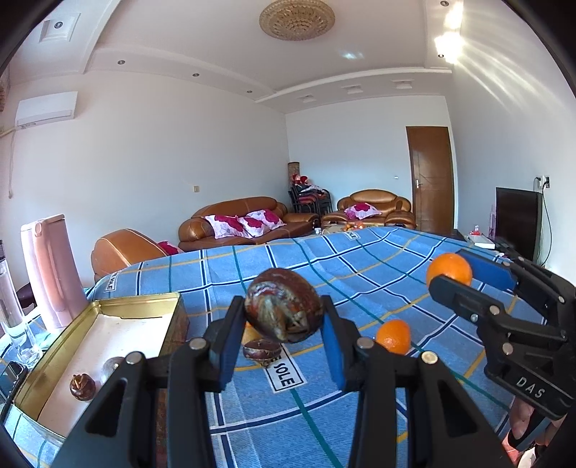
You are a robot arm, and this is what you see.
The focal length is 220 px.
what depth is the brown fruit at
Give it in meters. 0.096 m
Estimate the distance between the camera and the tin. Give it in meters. 0.298 m
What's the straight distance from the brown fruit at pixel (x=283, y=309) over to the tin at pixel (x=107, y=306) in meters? 0.385 m
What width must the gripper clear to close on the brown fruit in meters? 0.038 m
